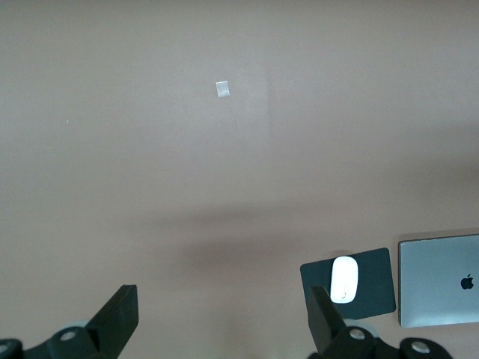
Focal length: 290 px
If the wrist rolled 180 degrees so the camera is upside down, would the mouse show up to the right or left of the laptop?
right
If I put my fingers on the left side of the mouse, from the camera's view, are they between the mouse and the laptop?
no
